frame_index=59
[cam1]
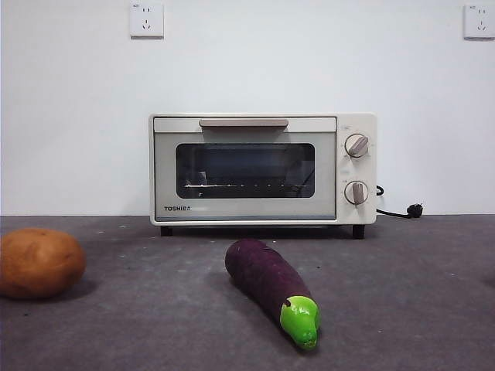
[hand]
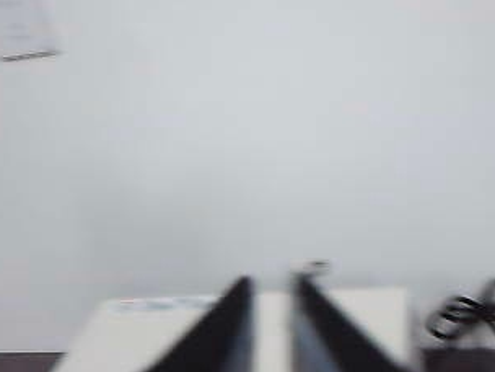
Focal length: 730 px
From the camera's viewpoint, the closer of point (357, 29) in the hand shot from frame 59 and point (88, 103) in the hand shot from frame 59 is point (357, 29) in the hand shot from frame 59.
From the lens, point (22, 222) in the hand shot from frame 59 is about 1071 mm away.
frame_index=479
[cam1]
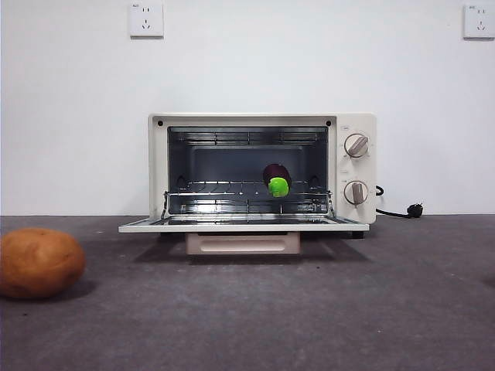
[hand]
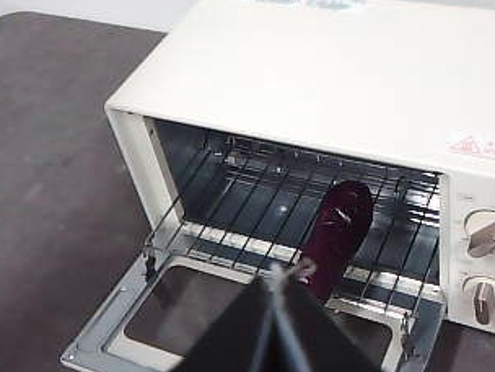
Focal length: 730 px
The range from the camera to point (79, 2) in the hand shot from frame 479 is 1101 mm.
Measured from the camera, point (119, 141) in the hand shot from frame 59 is 976 mm away.
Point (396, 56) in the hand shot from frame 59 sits 839 mm from the camera.
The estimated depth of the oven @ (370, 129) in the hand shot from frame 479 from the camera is 539 mm.
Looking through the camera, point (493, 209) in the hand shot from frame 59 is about 888 mm away.
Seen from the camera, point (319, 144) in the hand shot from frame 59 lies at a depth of 908 mm.
